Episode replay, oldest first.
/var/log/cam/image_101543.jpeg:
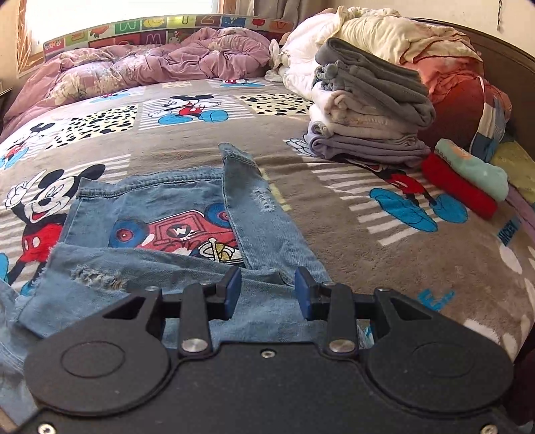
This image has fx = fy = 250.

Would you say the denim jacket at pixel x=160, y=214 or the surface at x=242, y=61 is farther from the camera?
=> The surface at x=242, y=61.
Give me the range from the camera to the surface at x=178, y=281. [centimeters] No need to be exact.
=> 20 cm.
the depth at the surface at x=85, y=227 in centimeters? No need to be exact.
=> 24 cm.
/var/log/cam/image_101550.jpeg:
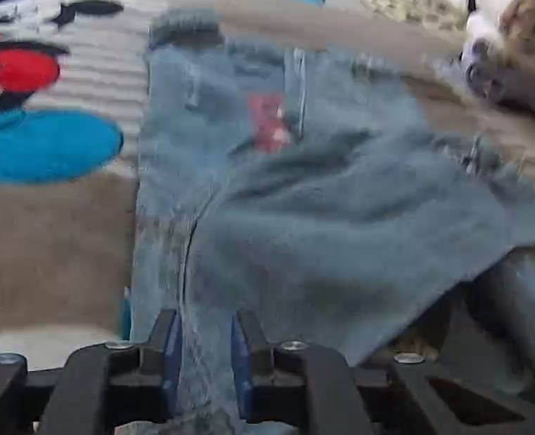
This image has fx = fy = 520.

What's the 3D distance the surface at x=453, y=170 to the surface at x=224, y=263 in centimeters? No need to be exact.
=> 16 cm.
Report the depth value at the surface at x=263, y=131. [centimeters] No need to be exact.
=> 32 cm.
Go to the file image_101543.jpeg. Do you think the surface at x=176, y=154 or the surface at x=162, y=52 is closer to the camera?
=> The surface at x=176, y=154.
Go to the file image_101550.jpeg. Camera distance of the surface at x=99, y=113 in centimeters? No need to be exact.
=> 30 cm.
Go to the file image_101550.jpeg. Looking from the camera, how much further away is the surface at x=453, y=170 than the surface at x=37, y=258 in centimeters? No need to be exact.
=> 9 cm.
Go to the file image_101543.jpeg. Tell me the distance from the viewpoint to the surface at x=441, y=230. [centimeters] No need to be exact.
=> 31 cm.
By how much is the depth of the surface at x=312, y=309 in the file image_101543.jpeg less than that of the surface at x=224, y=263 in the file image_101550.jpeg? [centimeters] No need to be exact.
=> 11 cm.
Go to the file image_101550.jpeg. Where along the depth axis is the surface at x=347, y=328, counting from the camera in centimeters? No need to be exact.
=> 19 cm.
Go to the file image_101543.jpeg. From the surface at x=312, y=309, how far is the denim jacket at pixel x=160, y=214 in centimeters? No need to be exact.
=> 24 cm.
